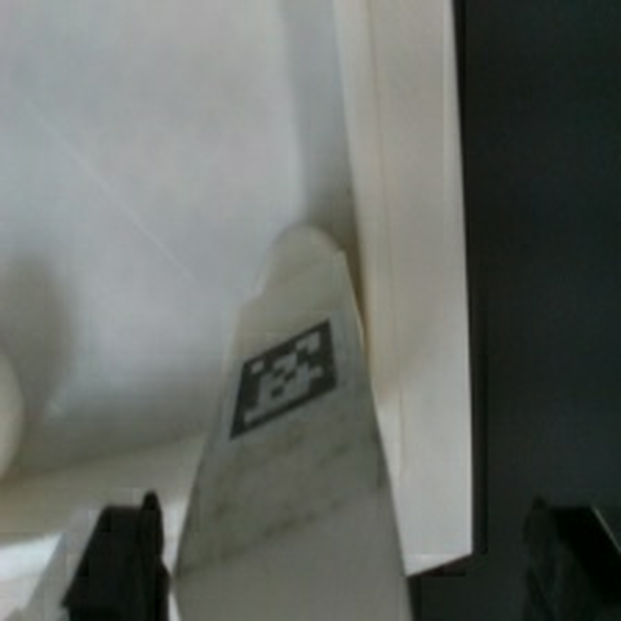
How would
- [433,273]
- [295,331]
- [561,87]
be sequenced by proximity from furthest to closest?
1. [561,87]
2. [433,273]
3. [295,331]

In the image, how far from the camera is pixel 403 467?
130 millimetres

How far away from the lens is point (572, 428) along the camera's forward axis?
16.2 centimetres

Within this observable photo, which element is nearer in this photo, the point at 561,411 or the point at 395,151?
the point at 395,151

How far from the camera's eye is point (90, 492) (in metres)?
0.143

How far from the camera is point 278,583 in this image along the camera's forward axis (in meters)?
0.060

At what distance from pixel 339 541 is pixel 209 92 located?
0.328 ft

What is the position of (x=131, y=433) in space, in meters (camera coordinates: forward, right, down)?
(0.154, -0.064, 0.025)

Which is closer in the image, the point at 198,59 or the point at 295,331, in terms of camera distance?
the point at 295,331

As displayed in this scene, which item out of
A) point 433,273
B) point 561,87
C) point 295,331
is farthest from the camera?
point 561,87

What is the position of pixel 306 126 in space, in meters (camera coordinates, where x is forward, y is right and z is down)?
(0.138, -0.003, -0.032)

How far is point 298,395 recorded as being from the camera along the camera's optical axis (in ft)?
0.261

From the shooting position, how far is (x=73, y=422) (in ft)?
0.500

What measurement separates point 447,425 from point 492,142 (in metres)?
0.055

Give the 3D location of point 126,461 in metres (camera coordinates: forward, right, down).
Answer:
(0.152, -0.065, 0.030)

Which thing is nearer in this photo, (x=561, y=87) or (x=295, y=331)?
(x=295, y=331)

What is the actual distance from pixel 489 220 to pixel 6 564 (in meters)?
0.164

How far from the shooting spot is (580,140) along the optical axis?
14.4 centimetres

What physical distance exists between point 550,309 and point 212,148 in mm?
119

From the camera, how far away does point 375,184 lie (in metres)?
0.116

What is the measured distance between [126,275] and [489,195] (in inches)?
4.75

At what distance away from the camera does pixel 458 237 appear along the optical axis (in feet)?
0.388

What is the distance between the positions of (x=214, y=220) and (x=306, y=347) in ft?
0.207
